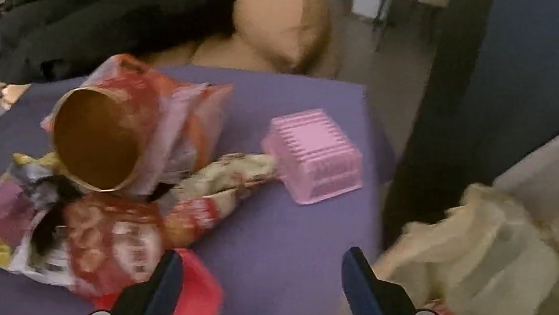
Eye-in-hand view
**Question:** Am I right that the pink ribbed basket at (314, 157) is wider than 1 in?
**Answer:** Yes.

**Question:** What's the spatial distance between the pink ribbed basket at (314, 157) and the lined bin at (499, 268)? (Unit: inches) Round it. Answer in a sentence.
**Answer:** The actual distance between the pink ribbed basket at (314, 157) and the lined bin at (499, 268) is close to 8 in.

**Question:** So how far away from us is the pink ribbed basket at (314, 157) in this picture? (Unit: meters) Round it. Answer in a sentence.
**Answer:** The pink ribbed basket at (314, 157) appears at a camera distance of 0.24 m.

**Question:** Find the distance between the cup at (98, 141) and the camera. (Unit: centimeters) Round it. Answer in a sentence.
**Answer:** Looking through the camera, the cup at (98, 141) is about 20 cm away.

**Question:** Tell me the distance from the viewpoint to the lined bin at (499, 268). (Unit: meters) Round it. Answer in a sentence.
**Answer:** From the viewpoint of this photo, the lined bin at (499, 268) is 0.22 m away.

